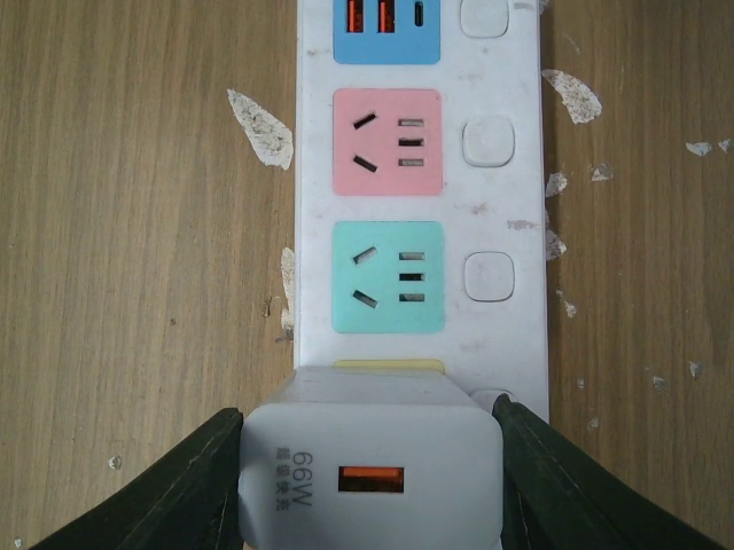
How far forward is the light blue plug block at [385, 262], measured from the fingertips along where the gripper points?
2.1 inches

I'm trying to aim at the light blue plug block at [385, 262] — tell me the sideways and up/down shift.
0.2 inches right, then 0.6 inches up

